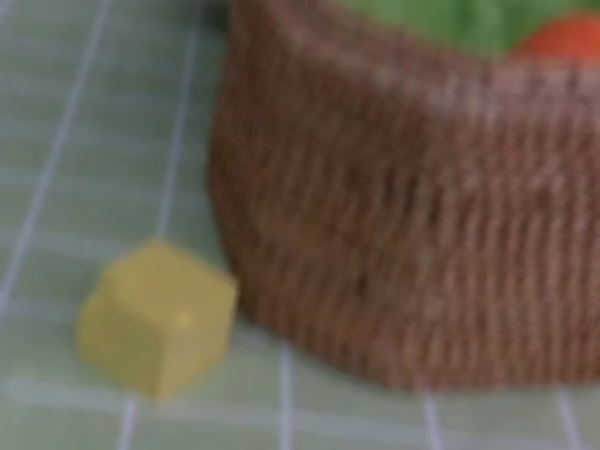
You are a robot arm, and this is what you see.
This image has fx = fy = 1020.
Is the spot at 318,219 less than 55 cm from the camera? yes
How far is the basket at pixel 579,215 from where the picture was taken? 30.2 cm
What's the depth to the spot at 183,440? 29.6 cm
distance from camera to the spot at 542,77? 27.9 cm
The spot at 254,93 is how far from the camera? 32.8 cm
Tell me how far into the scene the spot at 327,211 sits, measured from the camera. 31.0 cm
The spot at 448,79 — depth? 27.5 cm
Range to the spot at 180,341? 30.4 cm
